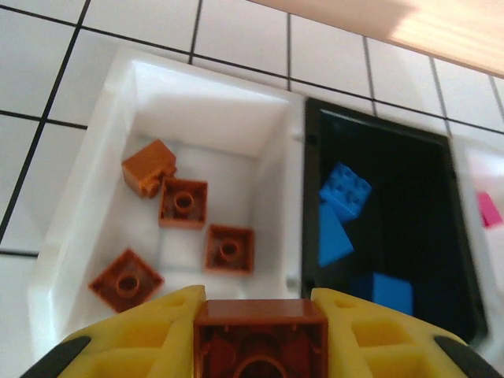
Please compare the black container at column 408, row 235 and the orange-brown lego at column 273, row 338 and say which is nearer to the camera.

The orange-brown lego.

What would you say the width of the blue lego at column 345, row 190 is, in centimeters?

About 3.3cm.

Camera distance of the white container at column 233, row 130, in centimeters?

About 23.2cm.

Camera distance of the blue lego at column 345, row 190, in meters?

About 0.234m.

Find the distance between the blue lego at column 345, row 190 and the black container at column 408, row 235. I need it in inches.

About 2.5in.

